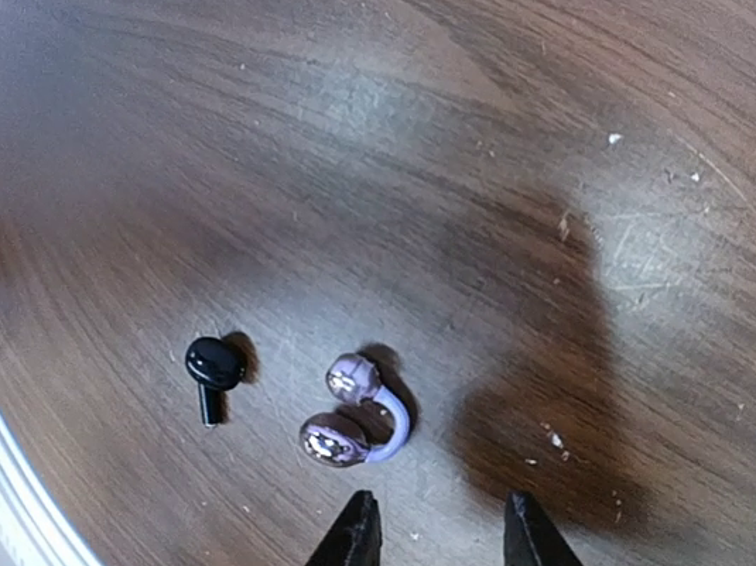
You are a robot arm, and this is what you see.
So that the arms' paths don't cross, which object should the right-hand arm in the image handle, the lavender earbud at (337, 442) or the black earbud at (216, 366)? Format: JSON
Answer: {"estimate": "the lavender earbud"}
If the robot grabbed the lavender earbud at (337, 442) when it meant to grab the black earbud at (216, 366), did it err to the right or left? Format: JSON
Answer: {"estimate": "right"}
